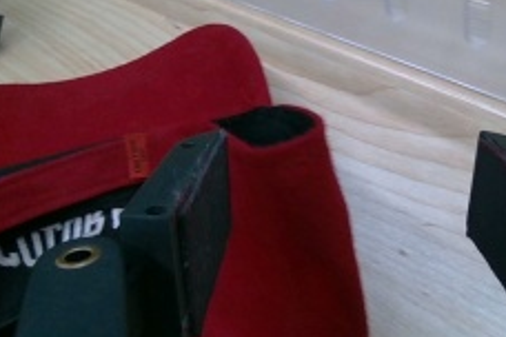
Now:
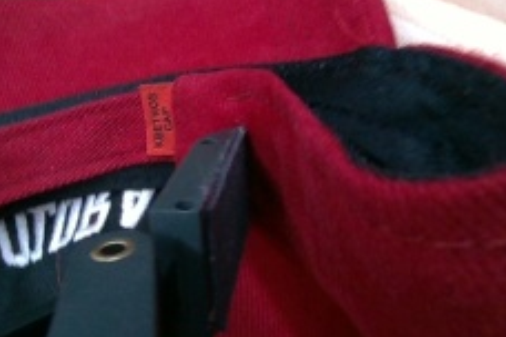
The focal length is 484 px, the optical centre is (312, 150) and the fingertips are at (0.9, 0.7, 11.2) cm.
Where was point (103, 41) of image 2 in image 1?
[86, 113]
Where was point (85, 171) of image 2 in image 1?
[87, 193]
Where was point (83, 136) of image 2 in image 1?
[85, 170]
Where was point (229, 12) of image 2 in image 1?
[178, 91]
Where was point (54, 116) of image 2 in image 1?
[66, 158]
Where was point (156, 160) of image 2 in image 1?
[135, 182]
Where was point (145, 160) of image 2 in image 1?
[127, 183]
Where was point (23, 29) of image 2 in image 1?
[25, 108]
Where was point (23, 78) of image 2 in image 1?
[31, 141]
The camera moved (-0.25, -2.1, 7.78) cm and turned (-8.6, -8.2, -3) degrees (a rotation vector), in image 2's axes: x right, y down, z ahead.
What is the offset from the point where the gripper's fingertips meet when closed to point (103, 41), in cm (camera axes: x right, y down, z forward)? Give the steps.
Same point in image 1: (86, 113)
Lens distortion: small
Corrected for the turn = (86, 113) rotated by (8.6, 8.2, 3) degrees = (165, 33)
Parallax in x = 165 - 103 = 62 px
Pixels from centre = 165 - 312 = -147 px
Depth = (focal length × move right - pixels from centre × move ahead) / parallax = (484 × (-0.25) - (-147) × 7.78) / 62 = (-121 - (-1143.66)) / 62 = 1022.66 / 62 = 16.5 cm
Right of the camera = (x - centre x) × depth / focal length = (103 - 312) × 16.5 / 484 = -7.1 cm
Down from the camera = (y - centre y) × depth / focal length = (41 - 150) × 16.5 / 484 = -3.7 cm
Offset = (right, down, depth) - fingertips = (-7.1, -3.7, 16.5) - (0.9, 0.7, 11.2) = (-8.0, -4.4, 5.3) cm
Would the fingertips close on that exact spot? no
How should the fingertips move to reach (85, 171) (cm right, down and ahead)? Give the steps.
Same point in image 1: (87, 193)
Lens distortion: small
Corrected for the turn = (87, 193) rotated by (8.6, 8.2, 3) degrees = (167, 110)
Parallax in x = 167 - 85 = 82 px
Pixels from centre = 167 - 312 = -145 px
Depth = (focal length × move right - pixels from centre × move ahead) / parallax = (484 × (-0.25) - (-145) × 7.78) / 82 = (-121 - (-1128.1)) / 82 = 1007.1 / 82 = 12.3 cm
Right of the camera = (x - centre x) × depth / focal length = (85 - 312) × 12.3 / 484 = -5.8 cm
Down from the camera = (y - centre y) × depth / focal length = (171 - 150) × 12.3 / 484 = 0.5 cm
Offset = (right, down, depth) - fingertips = (-5.8, 0.5, 12.3) - (0.9, 0.7, 11.2) = (-6.7, -0.2, 1.1) cm
Would the fingertips close on that exact spot? no
